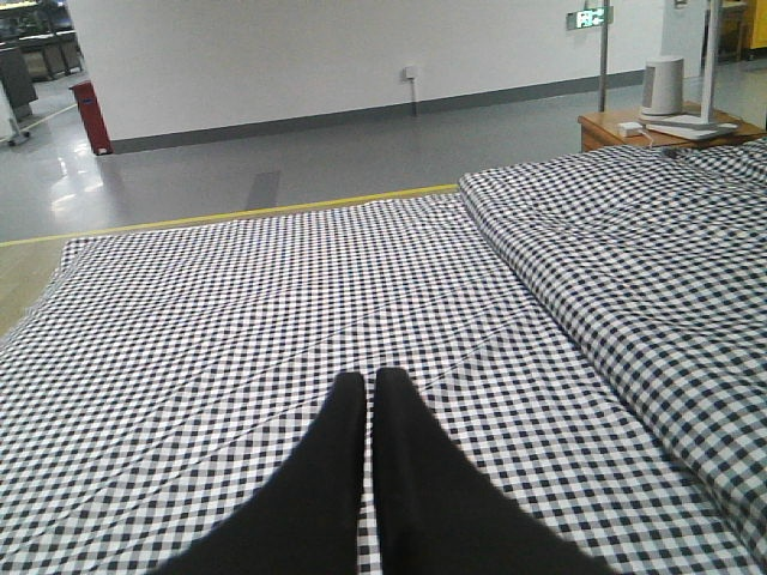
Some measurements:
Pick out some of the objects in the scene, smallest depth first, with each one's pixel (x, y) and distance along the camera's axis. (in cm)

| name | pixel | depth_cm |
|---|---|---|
| white cylinder | [664, 76] | 186.4 |
| wooden side table | [598, 129] | 195.2 |

